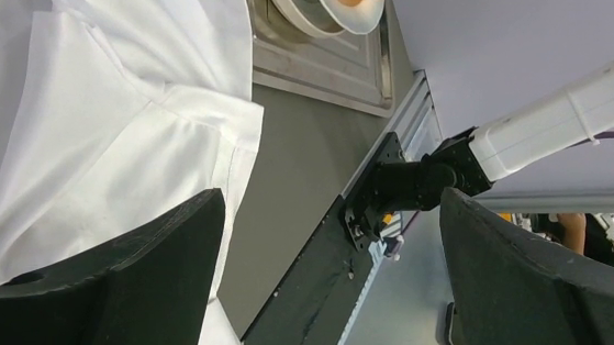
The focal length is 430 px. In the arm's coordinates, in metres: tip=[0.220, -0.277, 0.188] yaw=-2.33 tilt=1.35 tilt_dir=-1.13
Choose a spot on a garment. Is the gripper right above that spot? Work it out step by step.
Garment: at (112, 110)
Going straight down, the gripper lands at: (79, 221)
Error right in the image ≈ -0.003 m
Error up in the image ≈ 0.060 m
Image right, in the arm's axes = (cos(yaw), sin(yaw)) = (cos(-2.33), sin(-2.33)) = (-0.688, -0.725)
Image up, in the arm's axes = (-sin(yaw), cos(yaw)) = (0.725, -0.688)
Move = error right * image right + error up * image up = -0.003 * (-0.688, -0.725) + 0.060 * (0.725, -0.688) = (0.046, -0.039) m
Goal = tip + move = (0.220, -0.277) + (0.046, -0.039) = (0.266, -0.316) m
Distance to move = sqrt(0.046^2 + (-0.039)^2) = 0.060 m
Lined up (within 0.02 m)? 0.060 >= 0.02, so no
